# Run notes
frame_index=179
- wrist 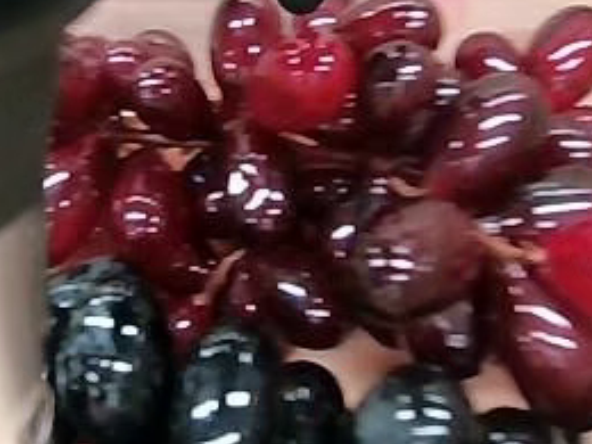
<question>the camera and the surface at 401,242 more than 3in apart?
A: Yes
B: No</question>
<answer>A: Yes</answer>
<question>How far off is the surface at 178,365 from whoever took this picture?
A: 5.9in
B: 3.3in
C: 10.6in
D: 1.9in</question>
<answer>A: 5.9in</answer>
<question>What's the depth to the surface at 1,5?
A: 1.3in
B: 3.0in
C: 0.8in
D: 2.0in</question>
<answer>D: 2.0in</answer>
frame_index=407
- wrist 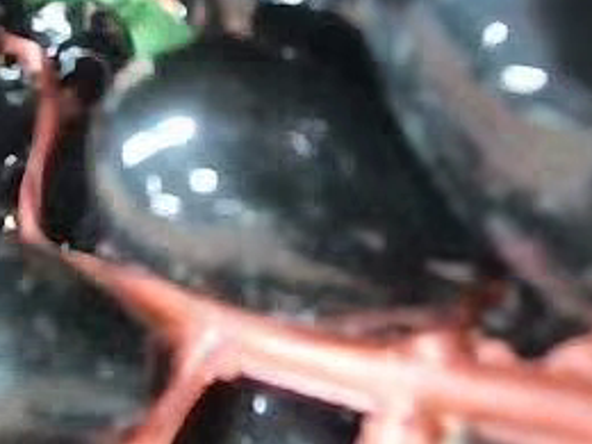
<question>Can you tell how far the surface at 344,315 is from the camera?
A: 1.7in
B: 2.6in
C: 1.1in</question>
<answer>B: 2.6in</answer>
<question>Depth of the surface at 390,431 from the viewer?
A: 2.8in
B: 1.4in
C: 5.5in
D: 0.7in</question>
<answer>A: 2.8in</answer>
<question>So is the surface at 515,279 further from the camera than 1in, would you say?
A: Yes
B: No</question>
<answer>A: Yes</answer>
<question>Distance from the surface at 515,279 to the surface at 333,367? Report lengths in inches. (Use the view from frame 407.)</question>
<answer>0.7in</answer>
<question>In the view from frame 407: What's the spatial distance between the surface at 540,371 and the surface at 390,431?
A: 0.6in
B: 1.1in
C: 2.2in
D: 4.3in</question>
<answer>A: 0.6in</answer>
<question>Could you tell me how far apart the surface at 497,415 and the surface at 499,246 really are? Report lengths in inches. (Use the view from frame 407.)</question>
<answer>0.6in</answer>
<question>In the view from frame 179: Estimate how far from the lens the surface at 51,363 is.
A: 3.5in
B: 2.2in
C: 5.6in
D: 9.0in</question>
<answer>C: 5.6in</answer>
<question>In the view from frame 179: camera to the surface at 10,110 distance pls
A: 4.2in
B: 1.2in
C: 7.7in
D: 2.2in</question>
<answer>D: 2.2in</answer>
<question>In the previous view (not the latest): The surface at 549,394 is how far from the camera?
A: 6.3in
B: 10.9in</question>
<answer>A: 6.3in</answer>
